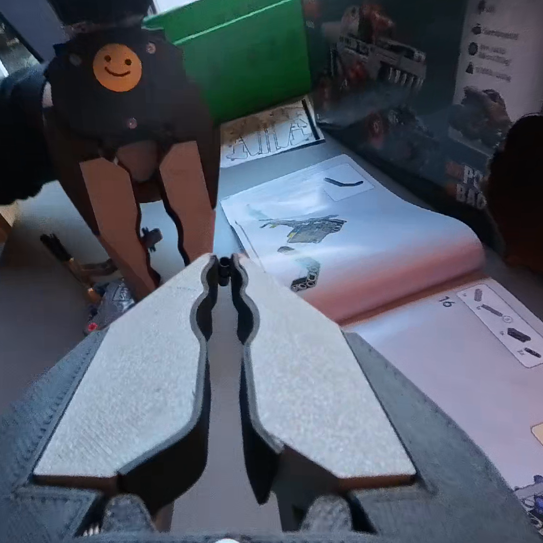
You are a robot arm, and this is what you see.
Identify whichever of point column 62, row 178 and point column 87, row 418 lies farther from the camera.

Point column 62, row 178.

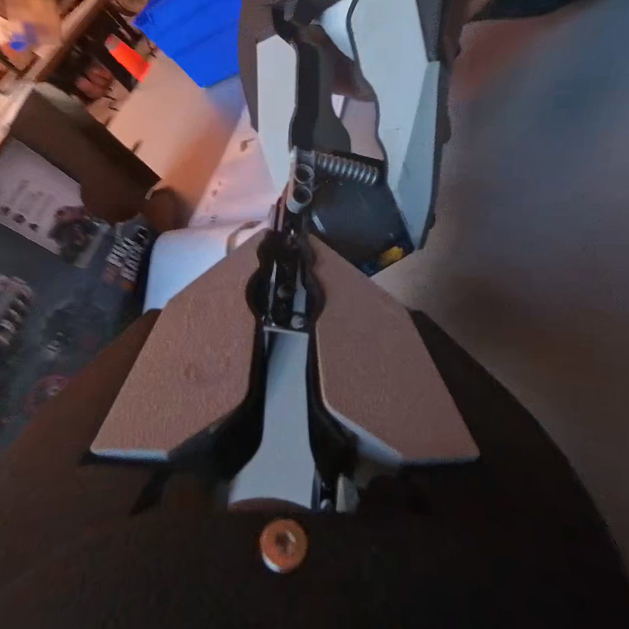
Identify whichever of point column 190, row 183 and point column 591, row 25 lies farther from the camera.

Point column 190, row 183.

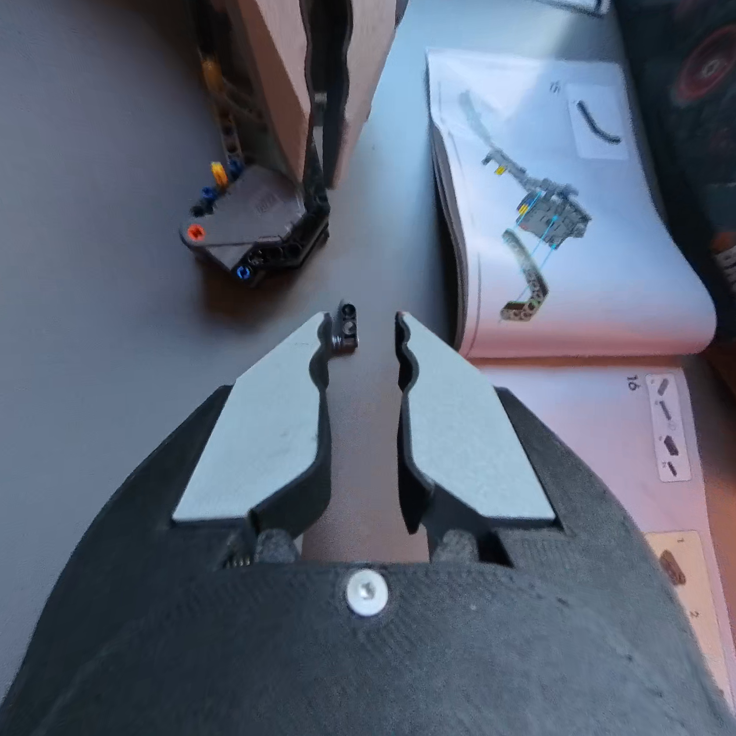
Identify whichever of point column 430, row 143 and point column 30, row 445 lies farther from the camera.

Point column 430, row 143.

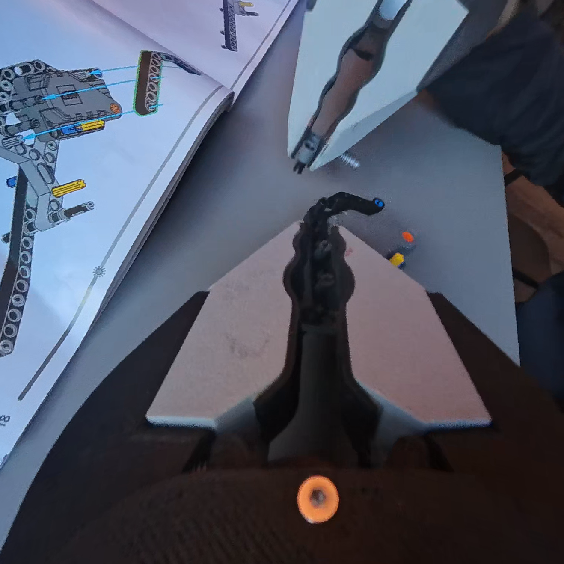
Identify whichever of point column 320, row 240 and point column 498, row 411 lies farther from the camera.

Point column 320, row 240.

